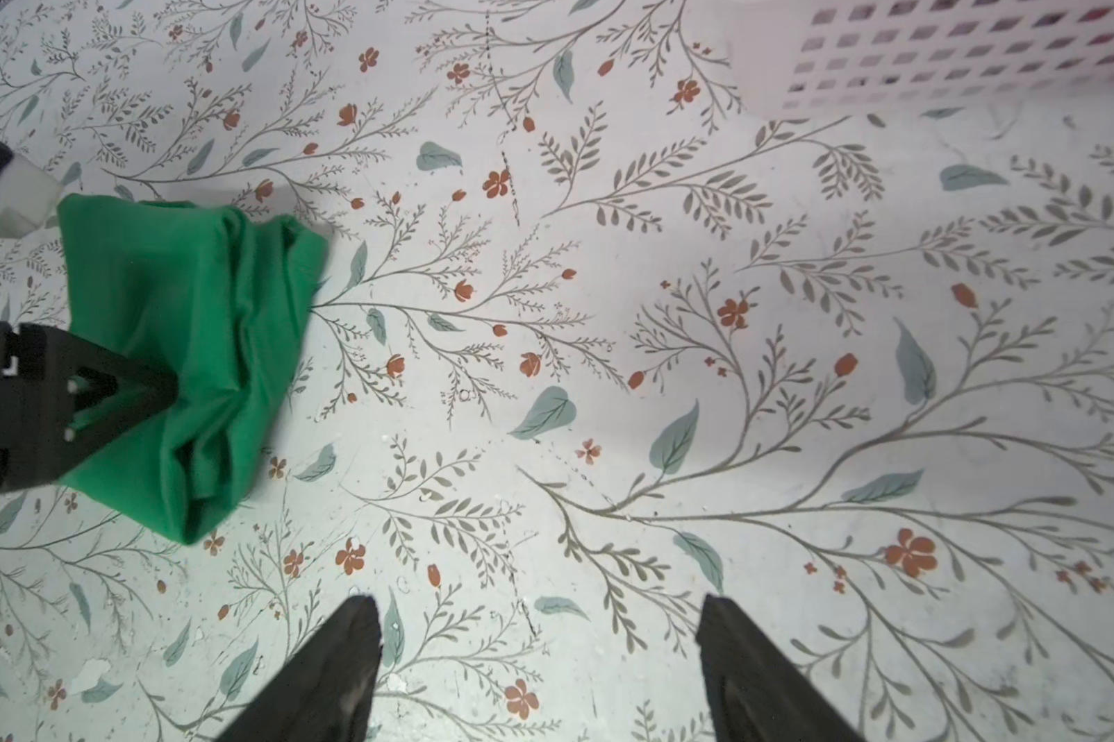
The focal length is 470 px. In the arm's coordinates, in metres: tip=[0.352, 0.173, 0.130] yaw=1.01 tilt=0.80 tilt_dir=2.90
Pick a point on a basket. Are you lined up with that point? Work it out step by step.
Basket: at (960, 48)
Spot straight below the gripper: (620, 559)
Offset right in the image ≈ 0.129 m
Offset up in the image ≈ 0.157 m
Image right, in the arm's axes = (cos(yaw), sin(yaw)) = (cos(1.01), sin(1.01)) = (0.532, 0.847)
Image up, in the arm's axes = (-sin(yaw), cos(yaw)) = (-0.847, 0.532)
Move = offset right · image right + offset up · image up = 0.129 · (0.532, 0.847) + 0.157 · (-0.847, 0.532) = (-0.064, 0.193) m
New position = tip + move = (0.352, 0.173) + (-0.064, 0.193) = (0.288, 0.366) m
Length of the move = √((-0.064)² + 0.193²) = 0.203 m
Lined up (within 0.02 m)? 0.203 ≥ 0.02, so no
